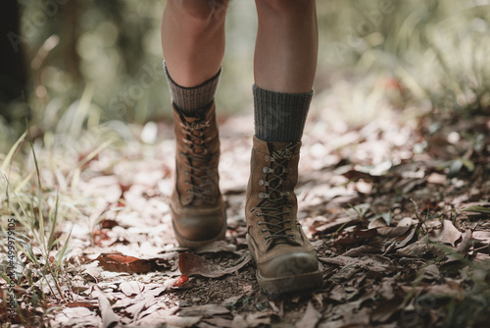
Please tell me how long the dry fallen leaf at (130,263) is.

Somewhere around 13.7 cm.

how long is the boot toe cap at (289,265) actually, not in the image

close to 9.5 cm

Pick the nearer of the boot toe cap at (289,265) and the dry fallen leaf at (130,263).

I'd say the boot toe cap.

